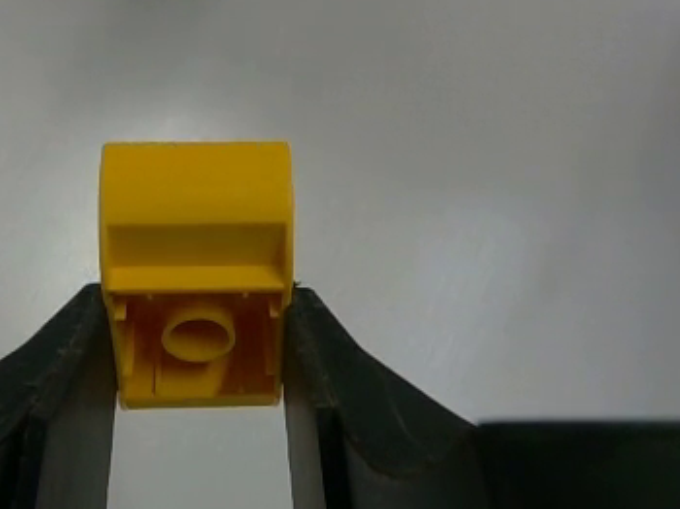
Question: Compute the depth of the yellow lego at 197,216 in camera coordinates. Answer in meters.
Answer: 0.122 m

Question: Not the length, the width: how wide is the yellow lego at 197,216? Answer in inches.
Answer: 1.2 in

